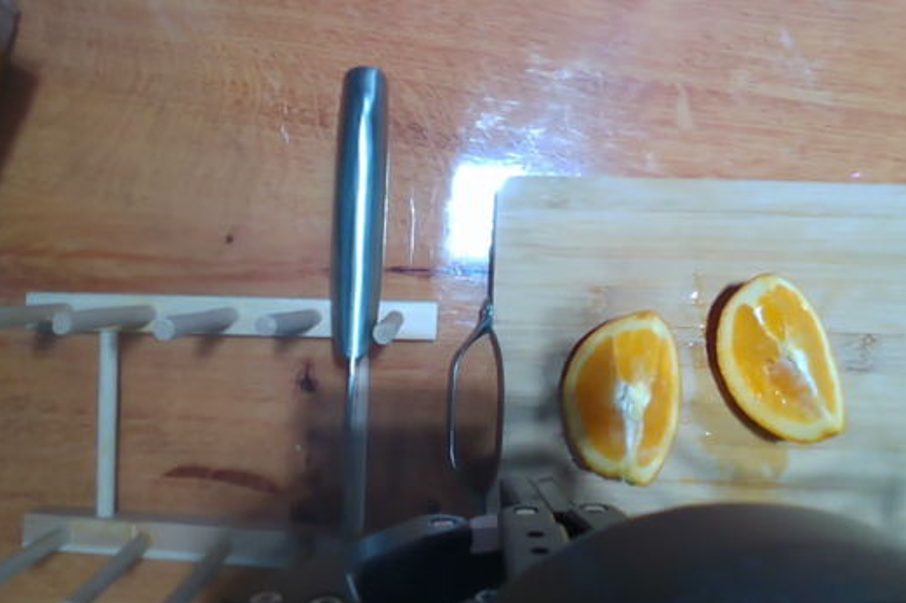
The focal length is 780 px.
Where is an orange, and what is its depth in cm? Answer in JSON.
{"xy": [619, 384], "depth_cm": 36.0}
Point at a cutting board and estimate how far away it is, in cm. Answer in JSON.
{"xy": [616, 245], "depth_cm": 39.0}
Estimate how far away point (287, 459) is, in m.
0.42
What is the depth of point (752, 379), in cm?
36.5
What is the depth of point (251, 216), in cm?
41.7
